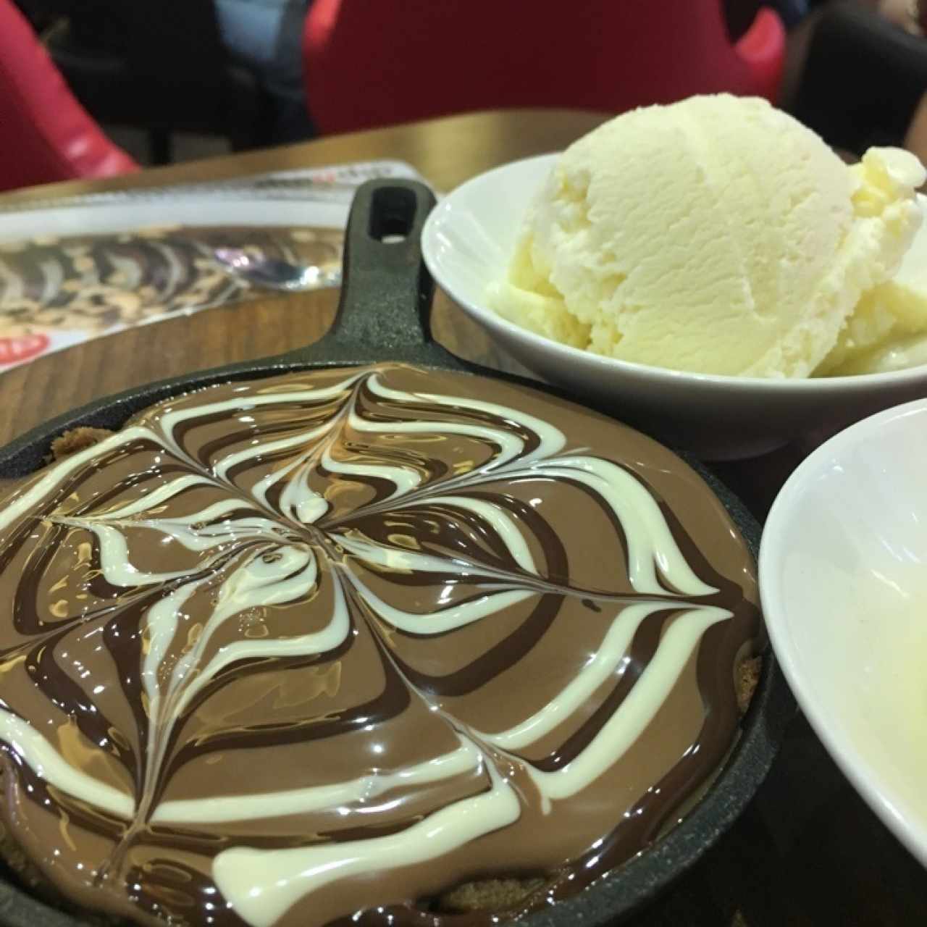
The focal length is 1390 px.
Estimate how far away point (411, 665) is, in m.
0.303
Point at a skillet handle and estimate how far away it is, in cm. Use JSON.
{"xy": [384, 282], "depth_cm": 41.3}
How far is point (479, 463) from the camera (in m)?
0.350
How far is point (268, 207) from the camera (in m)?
0.556
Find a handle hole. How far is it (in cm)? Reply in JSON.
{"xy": [392, 215], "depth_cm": 45.0}
